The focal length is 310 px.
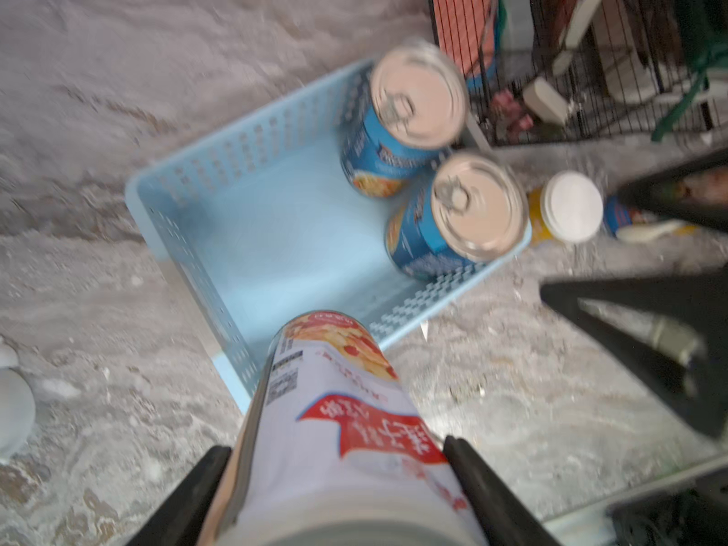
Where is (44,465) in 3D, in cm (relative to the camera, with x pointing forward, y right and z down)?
(24.7, -28.7, 16.2)

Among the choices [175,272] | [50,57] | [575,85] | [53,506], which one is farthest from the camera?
[575,85]

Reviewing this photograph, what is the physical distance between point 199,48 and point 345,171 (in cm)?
20.3

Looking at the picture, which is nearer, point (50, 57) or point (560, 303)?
point (560, 303)

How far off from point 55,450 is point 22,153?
26.7 centimetres

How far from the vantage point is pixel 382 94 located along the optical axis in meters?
0.242

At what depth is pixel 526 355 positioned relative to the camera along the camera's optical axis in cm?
37.3

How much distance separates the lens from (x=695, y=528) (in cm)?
37.7

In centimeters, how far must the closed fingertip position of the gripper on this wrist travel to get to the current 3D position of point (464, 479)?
3.7

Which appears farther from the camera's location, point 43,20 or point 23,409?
point 43,20

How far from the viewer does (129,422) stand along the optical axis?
267 millimetres

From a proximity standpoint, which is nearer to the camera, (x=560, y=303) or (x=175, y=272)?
(x=560, y=303)

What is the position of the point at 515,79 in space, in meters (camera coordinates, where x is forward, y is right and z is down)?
(0.373, 0.173, -0.209)

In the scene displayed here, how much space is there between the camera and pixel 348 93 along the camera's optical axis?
0.294 m

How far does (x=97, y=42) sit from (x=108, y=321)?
0.272m

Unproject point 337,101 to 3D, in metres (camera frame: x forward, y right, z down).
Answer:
(0.292, -0.027, -0.153)

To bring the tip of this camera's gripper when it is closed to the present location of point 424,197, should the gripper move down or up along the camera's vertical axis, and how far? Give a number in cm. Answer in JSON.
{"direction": "up", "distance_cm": 10.8}

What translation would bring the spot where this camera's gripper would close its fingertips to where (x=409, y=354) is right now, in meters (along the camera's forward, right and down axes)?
(0.245, 0.056, 0.032)

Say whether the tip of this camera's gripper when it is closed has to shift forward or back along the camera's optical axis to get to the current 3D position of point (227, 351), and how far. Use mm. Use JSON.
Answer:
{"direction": "forward", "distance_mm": 134}

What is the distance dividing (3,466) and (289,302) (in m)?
0.283

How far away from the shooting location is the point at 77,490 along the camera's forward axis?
251 millimetres

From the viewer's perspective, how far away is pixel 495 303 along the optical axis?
1.216 feet

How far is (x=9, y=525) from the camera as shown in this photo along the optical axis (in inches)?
9.29

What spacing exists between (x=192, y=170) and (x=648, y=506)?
1.916 feet

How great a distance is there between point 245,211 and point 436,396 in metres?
0.277

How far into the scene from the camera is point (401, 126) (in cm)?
24.3

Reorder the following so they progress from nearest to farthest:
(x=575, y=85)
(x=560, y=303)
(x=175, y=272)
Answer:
(x=560, y=303)
(x=175, y=272)
(x=575, y=85)
